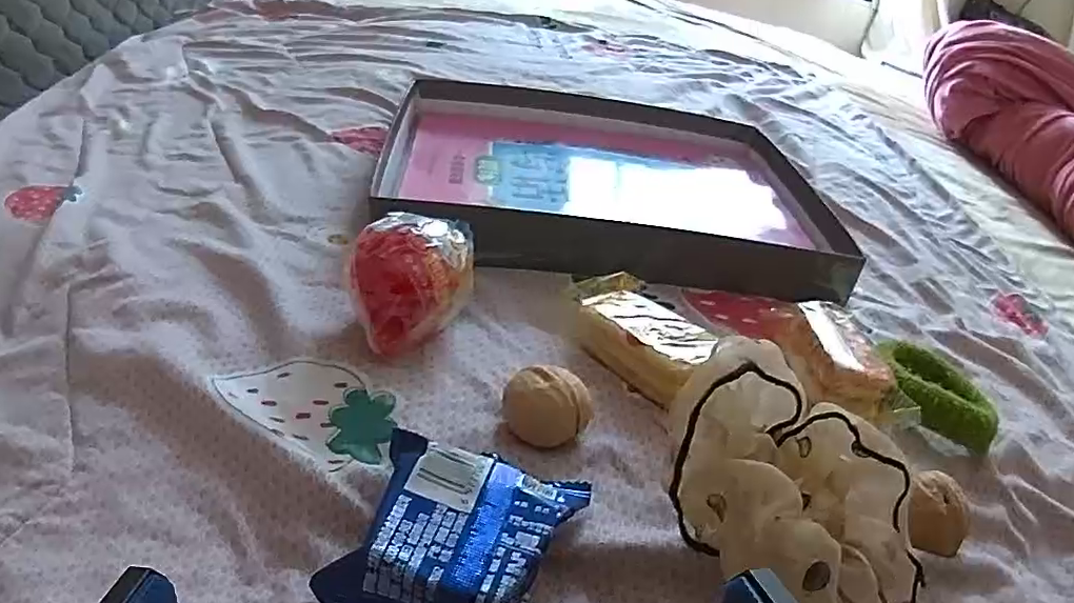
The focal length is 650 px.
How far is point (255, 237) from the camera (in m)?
0.34
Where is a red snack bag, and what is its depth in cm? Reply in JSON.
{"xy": [408, 278], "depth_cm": 25.7}
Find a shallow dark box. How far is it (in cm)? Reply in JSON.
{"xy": [676, 257], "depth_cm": 34.6}
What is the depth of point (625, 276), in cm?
30.6
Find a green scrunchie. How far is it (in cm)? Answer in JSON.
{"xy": [945, 394], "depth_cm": 23.8}
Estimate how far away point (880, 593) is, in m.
0.16
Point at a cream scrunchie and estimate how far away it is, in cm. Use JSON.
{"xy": [792, 485], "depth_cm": 16.2}
